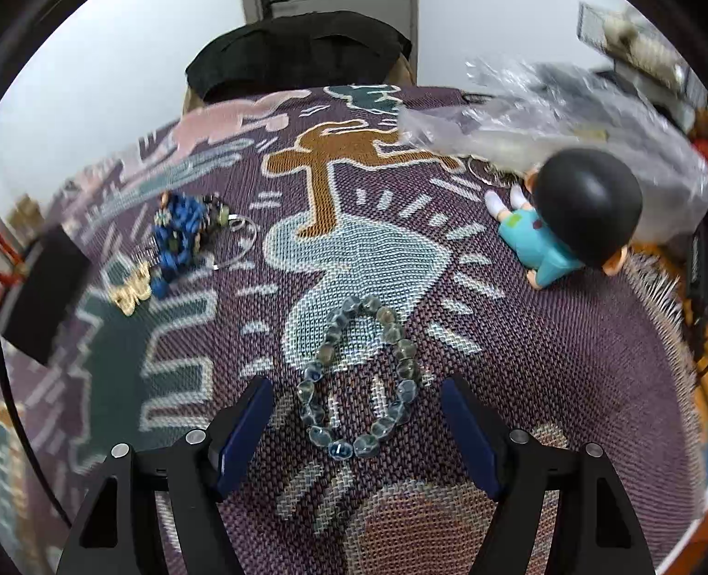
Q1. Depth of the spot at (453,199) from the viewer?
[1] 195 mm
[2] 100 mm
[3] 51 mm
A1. [1]

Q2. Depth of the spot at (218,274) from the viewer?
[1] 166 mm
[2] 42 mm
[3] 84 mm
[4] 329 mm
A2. [1]

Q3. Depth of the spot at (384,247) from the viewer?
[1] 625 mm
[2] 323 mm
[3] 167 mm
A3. [3]

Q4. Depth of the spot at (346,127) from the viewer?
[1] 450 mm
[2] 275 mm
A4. [2]

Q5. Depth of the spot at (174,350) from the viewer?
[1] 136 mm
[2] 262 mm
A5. [1]

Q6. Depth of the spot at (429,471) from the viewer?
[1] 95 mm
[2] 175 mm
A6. [1]

